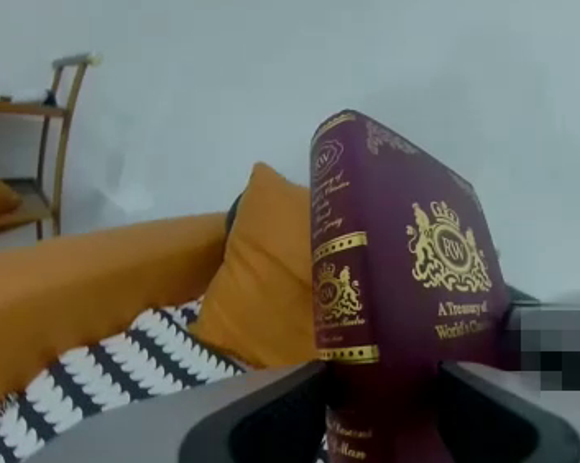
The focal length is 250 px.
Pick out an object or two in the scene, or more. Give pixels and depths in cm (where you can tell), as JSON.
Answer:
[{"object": "throw", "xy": [101, 386]}, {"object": "book", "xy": [403, 288], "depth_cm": 10.2}]

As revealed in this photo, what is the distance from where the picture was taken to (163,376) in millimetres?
414

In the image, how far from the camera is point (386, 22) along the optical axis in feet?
1.581

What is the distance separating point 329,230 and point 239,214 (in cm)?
39.8

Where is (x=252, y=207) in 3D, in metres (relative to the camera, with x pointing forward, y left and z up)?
(0.487, 0.071, 0.045)

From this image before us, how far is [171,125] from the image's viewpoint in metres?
0.742

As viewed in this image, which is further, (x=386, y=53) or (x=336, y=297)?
(x=386, y=53)

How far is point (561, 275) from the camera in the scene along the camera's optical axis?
0.360 meters

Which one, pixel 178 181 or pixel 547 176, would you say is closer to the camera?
pixel 547 176

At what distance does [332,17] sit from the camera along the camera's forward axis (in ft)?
1.766

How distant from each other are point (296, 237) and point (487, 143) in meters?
0.468

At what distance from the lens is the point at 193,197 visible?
78.1cm

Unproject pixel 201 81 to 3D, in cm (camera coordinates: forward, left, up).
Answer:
(69.8, 28.0, 42.9)

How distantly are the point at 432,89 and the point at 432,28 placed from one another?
0.546ft

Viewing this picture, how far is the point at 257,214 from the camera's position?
0.480 metres

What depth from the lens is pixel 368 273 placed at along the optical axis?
0.336 feet

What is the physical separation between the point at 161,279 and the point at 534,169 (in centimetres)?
83.0

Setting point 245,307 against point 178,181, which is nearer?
point 245,307
